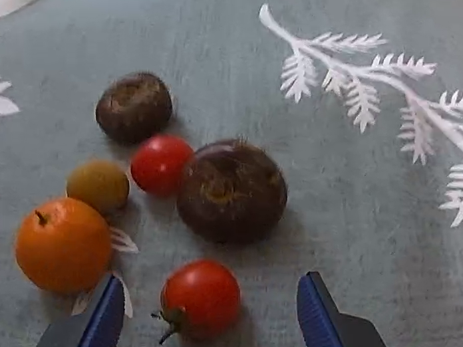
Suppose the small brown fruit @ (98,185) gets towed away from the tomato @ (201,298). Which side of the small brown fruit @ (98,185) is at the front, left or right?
left
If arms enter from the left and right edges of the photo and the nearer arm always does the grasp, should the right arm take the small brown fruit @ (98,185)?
no
